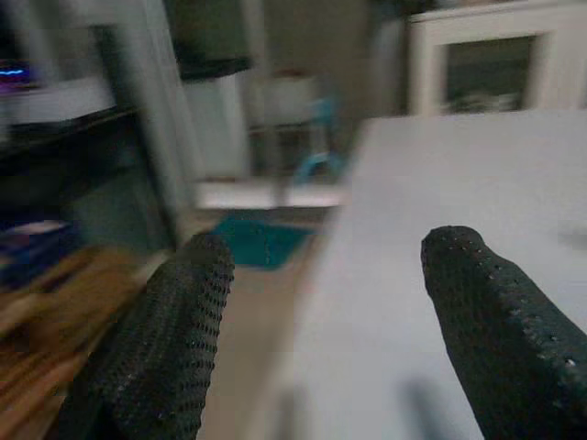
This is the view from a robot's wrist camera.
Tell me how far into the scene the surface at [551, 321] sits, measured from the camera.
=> 6.1 cm.
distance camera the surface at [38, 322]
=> 84.7 cm.
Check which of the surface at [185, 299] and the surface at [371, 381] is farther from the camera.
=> The surface at [371, 381].
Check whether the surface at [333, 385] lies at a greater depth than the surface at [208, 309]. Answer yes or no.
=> Yes.
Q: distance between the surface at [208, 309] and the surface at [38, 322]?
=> 98.0 cm.
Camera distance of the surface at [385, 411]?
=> 19.2 cm.
